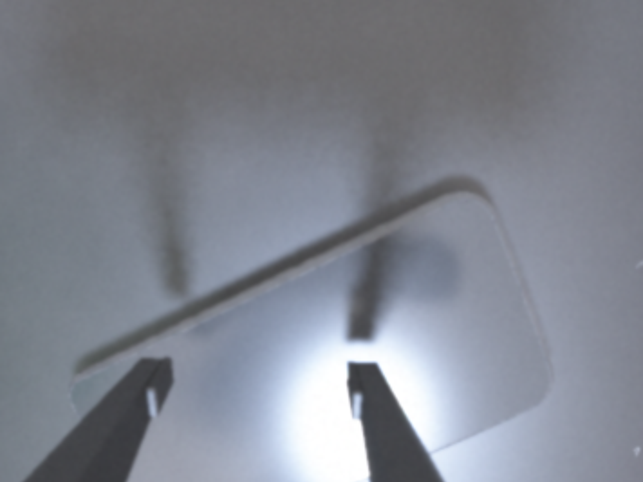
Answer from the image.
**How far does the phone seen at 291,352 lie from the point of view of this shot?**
Around 13.8 centimetres

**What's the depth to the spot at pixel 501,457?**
Around 14.9 centimetres

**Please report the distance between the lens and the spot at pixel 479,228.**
Around 12.9 centimetres

